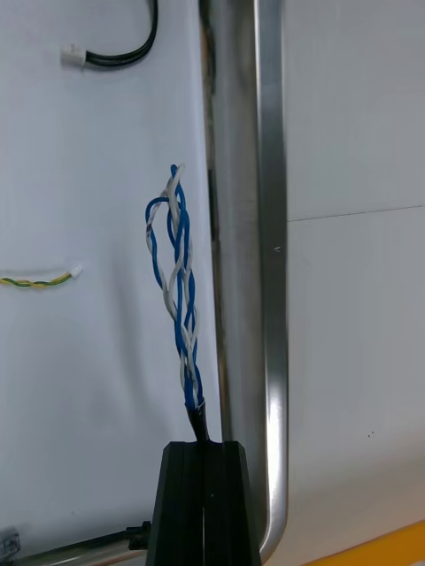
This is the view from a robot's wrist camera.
From where the picture was taken, point (103, 541) is about 177 mm away.
From the viewpoint of this photo, the metal tray @ (268, 222) is 132 mm away.
Point (303, 499) lies at roughly 217 mm from the camera.
The camera depth at point (191, 241) is 155 mm.
Point (174, 359) sits 166 mm from the camera.
